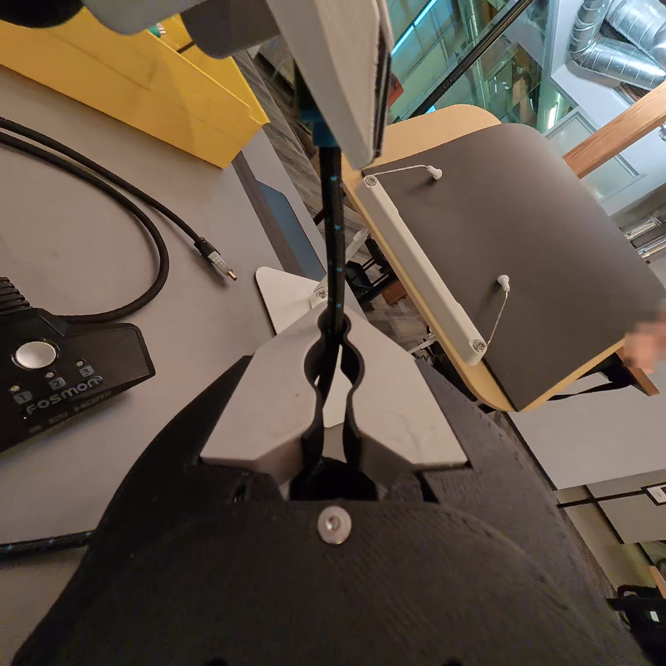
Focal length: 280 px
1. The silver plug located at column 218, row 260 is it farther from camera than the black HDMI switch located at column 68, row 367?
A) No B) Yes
B) Yes
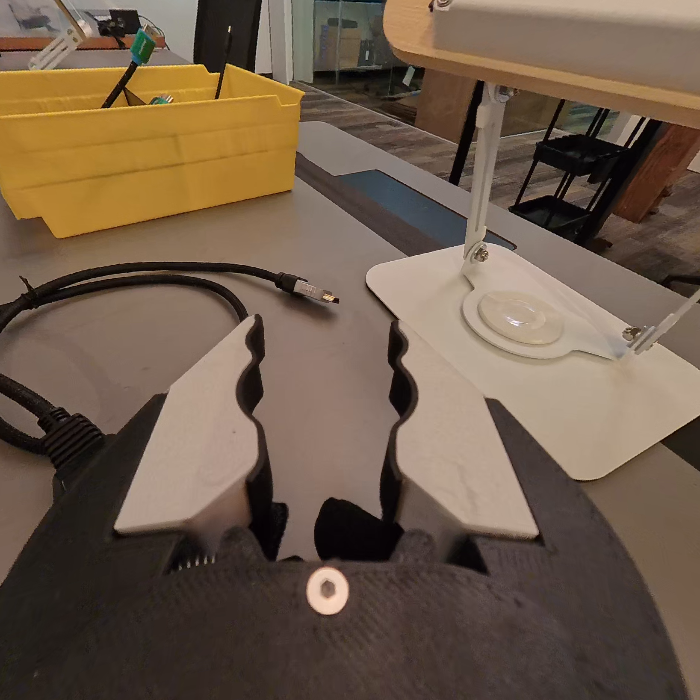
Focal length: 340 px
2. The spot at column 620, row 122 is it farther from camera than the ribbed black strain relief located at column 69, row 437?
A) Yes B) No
A) Yes
